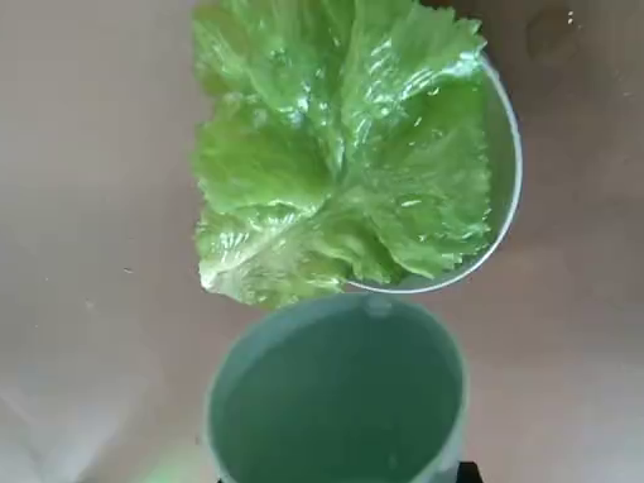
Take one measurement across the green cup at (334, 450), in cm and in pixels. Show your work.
Physical size ≈ 6.2 cm
Edges: (211, 450), (460, 450)
Apparent size = 460 - 211 = 249 px
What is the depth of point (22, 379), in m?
0.587
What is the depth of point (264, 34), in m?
0.161
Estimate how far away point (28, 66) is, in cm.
28.9
